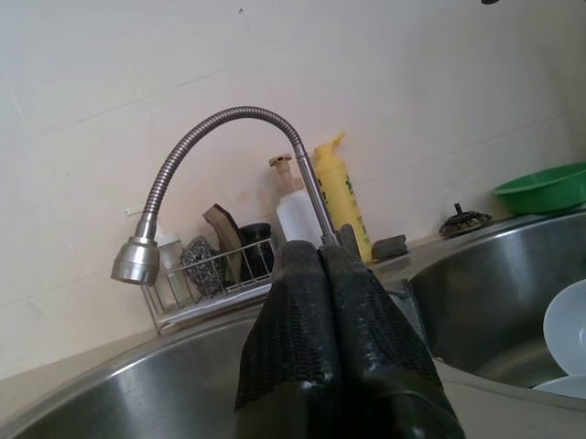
What depth does the camera see the point at (61,401) at? Roughly is fine. Spell it out. Answer: Forty-one centimetres.
Say how far the point at (363,225) is from the point at (40,144). Roughly is fine. Spell it out. Answer: Fifty centimetres.
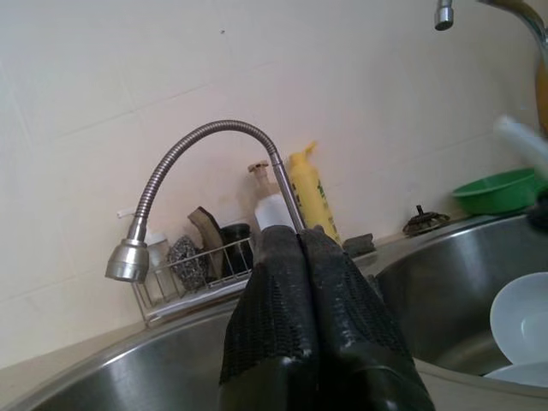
What depth does the camera see the point at (150,41) at? Roughly is fine. Spell it out. Answer: Fifty-eight centimetres.
Say how far the point at (369,238) is from the point at (372,157). Roughly is fine. Spell it out. Answer: Fourteen centimetres.
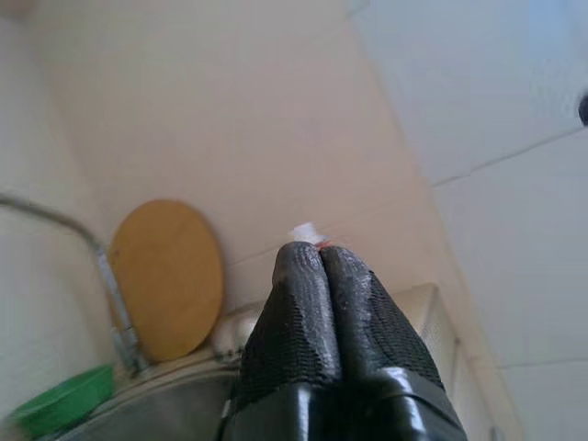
What depth does the camera see the point at (269,220) at? Roughly is fine. Spell it out. Answer: Fifty-nine centimetres.
Say how far the point at (314,287) is from the point at (66,416). Roughly is fine. Spell it out. Answer: Fifty-nine centimetres.
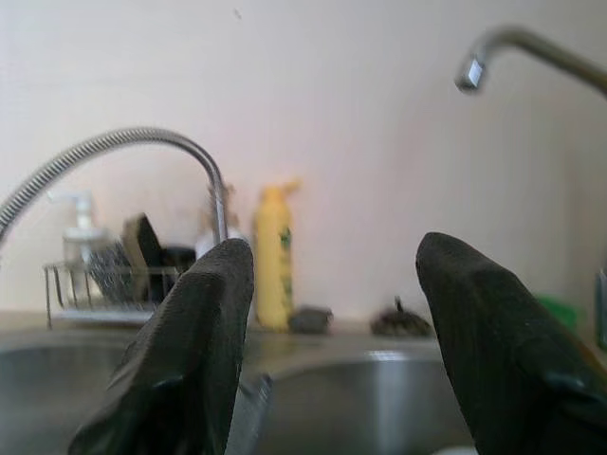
What depth does the camera see the point at (315,159) at? Roughly is fine. Spell it out. Answer: Fifty-two centimetres.
Say how far the point at (373,374) is from the point at (427,43). Roughly is fine. Spell it out. Answer: Forty-one centimetres.
